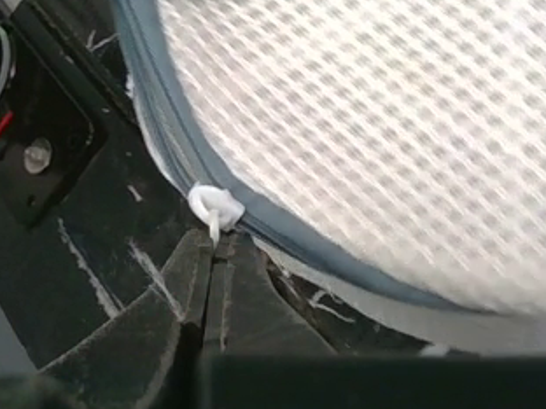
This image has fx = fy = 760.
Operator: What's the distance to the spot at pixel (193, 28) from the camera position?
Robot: About 15.3cm
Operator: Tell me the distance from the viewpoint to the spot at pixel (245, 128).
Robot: About 15.1cm
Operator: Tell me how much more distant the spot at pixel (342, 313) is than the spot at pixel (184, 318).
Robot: About 20.0cm
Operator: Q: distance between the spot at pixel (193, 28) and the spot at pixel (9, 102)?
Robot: About 29.6cm
